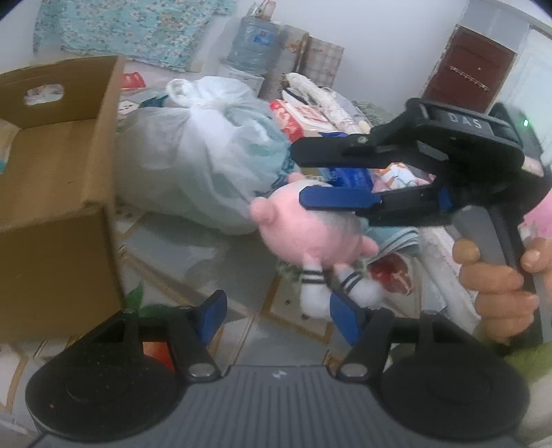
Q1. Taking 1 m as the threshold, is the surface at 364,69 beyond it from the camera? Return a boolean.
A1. true

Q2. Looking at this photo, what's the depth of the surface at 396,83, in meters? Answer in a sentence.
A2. The surface at 396,83 appears at a camera distance of 2.05 m.

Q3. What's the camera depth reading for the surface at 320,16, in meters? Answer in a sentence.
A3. The camera sees the surface at 320,16 at a depth of 1.39 m.

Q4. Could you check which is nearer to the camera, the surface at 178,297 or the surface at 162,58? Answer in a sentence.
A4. Between the surface at 178,297 and the surface at 162,58, the one closer to the camera is the surface at 178,297.

